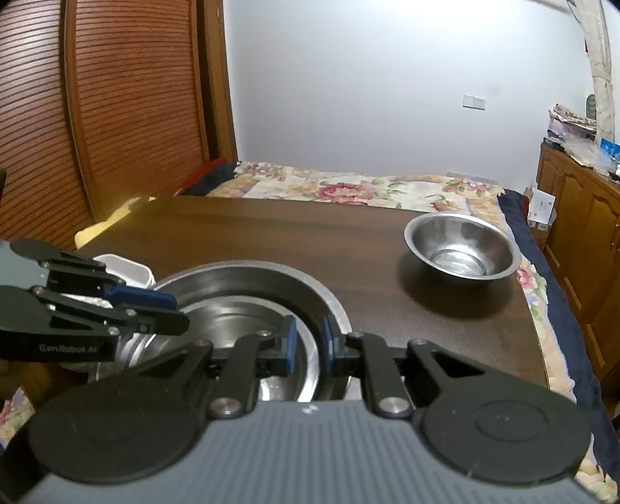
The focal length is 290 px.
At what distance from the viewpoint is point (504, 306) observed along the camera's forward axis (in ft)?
0.786

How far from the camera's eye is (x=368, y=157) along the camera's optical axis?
2.128 metres

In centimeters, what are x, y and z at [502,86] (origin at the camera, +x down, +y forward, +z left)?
(-120.6, 145.0, -136.8)

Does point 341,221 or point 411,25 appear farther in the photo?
point 411,25

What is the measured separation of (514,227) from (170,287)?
3.808ft

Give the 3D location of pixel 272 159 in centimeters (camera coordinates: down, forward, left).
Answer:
(-82.8, 241.2, 34.2)

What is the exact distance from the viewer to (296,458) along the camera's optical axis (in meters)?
0.043

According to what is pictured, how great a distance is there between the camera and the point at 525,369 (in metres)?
0.175

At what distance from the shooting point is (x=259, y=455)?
4.4 cm

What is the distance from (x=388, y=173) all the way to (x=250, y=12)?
1.820m

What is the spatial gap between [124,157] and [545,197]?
237.1 cm

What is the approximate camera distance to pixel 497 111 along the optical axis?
1567mm

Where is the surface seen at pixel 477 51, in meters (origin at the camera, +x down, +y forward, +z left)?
(-1.434, 1.385, -1.174)

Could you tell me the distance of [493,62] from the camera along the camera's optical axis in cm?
138.4

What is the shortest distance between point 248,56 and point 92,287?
2.489 metres

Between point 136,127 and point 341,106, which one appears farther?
point 341,106

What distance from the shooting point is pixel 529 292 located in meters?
0.617

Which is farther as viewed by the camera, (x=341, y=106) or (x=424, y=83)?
(x=341, y=106)

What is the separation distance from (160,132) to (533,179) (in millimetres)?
2489

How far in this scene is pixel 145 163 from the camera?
40.14 inches

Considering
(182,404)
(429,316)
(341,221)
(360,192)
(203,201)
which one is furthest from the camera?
(360,192)

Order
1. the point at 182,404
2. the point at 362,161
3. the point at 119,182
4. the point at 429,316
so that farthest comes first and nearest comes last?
the point at 362,161 → the point at 119,182 → the point at 429,316 → the point at 182,404

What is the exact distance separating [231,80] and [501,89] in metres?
2.196
